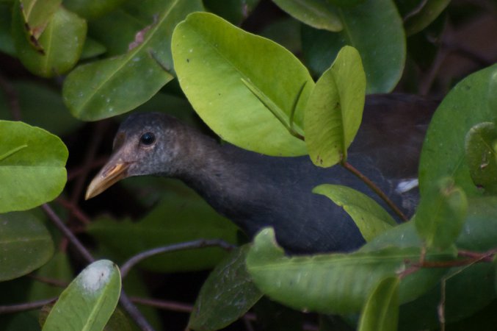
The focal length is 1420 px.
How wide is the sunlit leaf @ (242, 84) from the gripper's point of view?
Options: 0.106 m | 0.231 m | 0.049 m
0.049 m
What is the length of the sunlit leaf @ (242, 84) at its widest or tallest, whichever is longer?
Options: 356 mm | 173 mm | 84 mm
84 mm
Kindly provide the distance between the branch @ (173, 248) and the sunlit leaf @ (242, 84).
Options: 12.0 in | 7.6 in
7.6 in
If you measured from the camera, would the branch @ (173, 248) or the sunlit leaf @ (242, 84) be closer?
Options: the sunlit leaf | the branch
the sunlit leaf
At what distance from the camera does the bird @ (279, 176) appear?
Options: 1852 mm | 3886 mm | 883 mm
883 mm
